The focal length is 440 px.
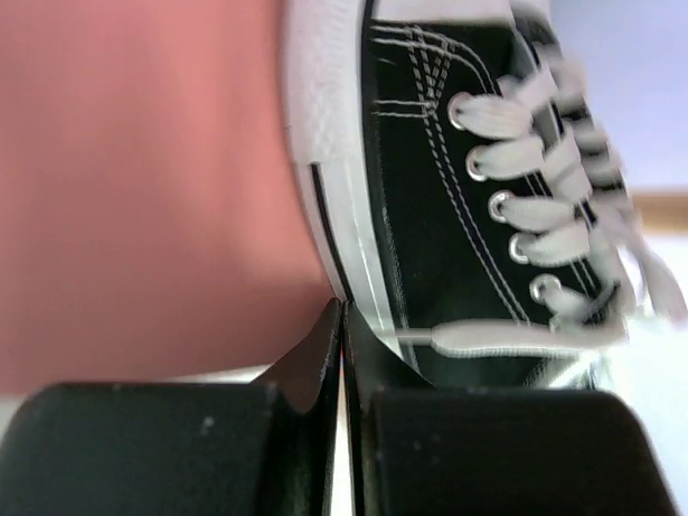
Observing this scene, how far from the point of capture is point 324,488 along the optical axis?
2.54 inches

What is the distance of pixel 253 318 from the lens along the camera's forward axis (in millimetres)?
120

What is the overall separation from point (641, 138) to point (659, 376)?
21.8cm

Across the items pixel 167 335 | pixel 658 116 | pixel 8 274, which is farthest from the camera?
pixel 658 116

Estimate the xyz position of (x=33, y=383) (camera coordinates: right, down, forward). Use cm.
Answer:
(-5.7, 2.3, 8.0)

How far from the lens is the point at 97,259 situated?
8.7 cm

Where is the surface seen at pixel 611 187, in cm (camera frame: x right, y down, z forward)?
(9.8, -2.6, 15.8)

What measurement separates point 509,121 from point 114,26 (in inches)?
4.23

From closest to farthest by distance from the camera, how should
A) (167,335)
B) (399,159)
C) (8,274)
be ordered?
(8,274) → (167,335) → (399,159)

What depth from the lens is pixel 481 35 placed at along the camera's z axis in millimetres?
134

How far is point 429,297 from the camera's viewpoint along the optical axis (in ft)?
0.432

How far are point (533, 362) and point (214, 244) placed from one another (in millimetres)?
114

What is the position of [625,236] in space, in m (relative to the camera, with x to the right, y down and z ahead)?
(0.097, -0.007, 0.149)

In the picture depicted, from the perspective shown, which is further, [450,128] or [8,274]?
[450,128]

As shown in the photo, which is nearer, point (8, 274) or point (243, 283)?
point (8, 274)

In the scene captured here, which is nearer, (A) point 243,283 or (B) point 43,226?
(B) point 43,226

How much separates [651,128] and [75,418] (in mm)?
486

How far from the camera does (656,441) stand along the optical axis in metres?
0.392

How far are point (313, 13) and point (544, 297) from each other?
110 mm

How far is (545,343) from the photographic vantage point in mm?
135

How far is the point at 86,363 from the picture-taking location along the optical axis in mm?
87

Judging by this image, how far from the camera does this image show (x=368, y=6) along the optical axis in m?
0.114

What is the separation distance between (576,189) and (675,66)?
0.347 m
